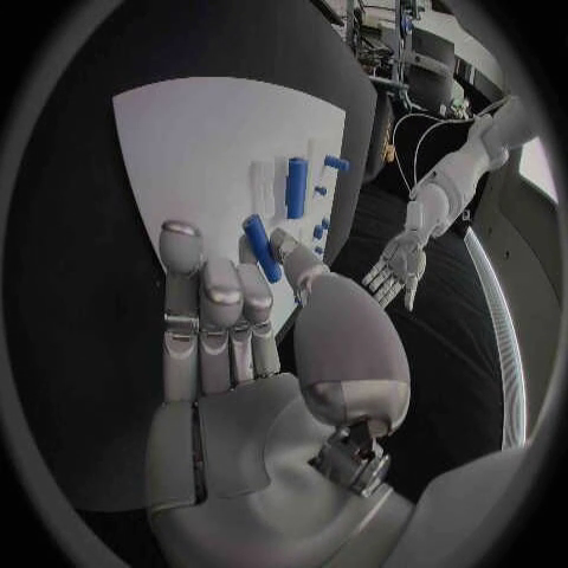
Measured from the camera, pixel (258, 160) is 14.7 centimeters away.
Pixel (220, 180) sits 12.4 centimeters from the camera.
In camera coordinates, pixel (245, 195) has a depth of 15.4 centimeters.
From the lens, pixel (278, 288) is about 29.9 centimeters away.
The estimated depth of pixel (230, 163) from the camera is 12.4 centimeters.
The picture puts pixel (276, 200) at a depth of 19.7 centimeters.
